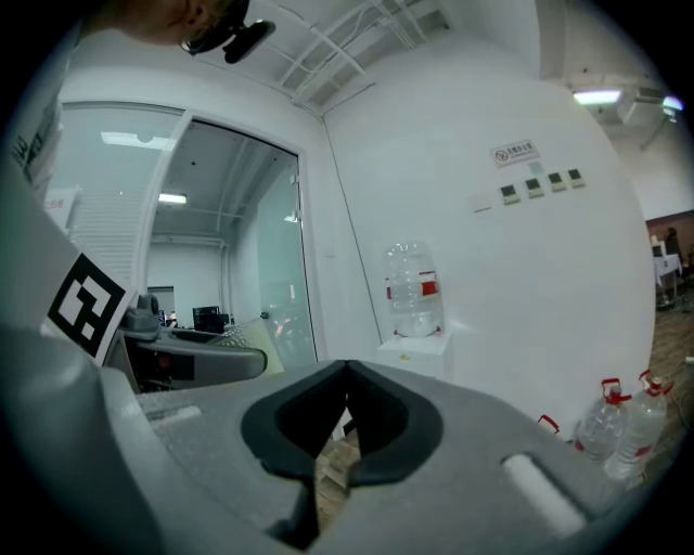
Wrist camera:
**Question:** I need the actual distance from pixel [308, 130] to pixel [316, 211], not the on-screen one. Use metres.
**Answer:** approx. 1.0 m

**Question:** how far apart pixel [471, 221] and pixel [395, 243]
Use metres.
**Answer:** approx. 0.4 m

**Question:** Pixel [232, 247] is how far from the camera? Use metres.
**Answer:** approx. 3.6 m

**Question:** whats closer to the camera pixel [308, 130] or pixel [471, 221]
**Answer:** pixel [471, 221]

**Question:** Judge whether pixel [316, 211] lies more than 2.6 m away from the camera. (yes/no)
**Answer:** no

**Question:** What depth does the camera see pixel [290, 296] at? Use metres.
**Answer:** approx. 1.2 m

